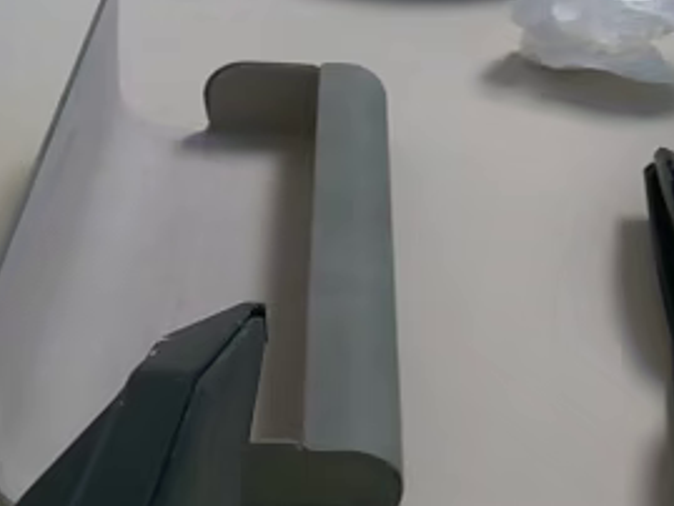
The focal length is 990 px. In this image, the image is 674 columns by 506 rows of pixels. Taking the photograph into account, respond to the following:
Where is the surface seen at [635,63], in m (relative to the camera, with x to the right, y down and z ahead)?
(0.114, -0.072, 0.369)

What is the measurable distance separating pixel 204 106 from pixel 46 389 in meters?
0.122

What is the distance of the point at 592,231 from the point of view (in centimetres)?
30.5

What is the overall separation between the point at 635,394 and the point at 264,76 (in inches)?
6.10

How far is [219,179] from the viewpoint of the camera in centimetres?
31.9

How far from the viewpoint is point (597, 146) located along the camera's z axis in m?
0.340

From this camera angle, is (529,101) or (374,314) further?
(529,101)

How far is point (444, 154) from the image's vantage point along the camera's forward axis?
1.095 feet

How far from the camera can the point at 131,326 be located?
27.0 centimetres

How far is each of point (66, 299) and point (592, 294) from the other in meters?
0.146

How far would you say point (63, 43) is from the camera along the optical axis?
14.88 inches

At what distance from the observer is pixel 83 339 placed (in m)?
0.266

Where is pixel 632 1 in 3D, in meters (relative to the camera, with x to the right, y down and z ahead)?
(0.109, -0.093, 0.359)

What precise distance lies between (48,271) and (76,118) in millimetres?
42

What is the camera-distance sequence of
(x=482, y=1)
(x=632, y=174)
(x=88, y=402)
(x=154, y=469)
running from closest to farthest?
(x=154, y=469)
(x=88, y=402)
(x=632, y=174)
(x=482, y=1)

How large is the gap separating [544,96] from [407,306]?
126 mm

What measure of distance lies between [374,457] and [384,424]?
11 mm

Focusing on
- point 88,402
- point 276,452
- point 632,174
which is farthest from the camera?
point 632,174

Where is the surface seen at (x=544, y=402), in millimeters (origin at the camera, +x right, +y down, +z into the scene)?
(54, 39, 252)

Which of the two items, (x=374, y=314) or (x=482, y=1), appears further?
(x=482, y=1)

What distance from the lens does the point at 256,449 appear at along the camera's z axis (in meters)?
0.208

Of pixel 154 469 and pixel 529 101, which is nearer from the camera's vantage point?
pixel 154 469

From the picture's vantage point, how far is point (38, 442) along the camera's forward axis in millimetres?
238
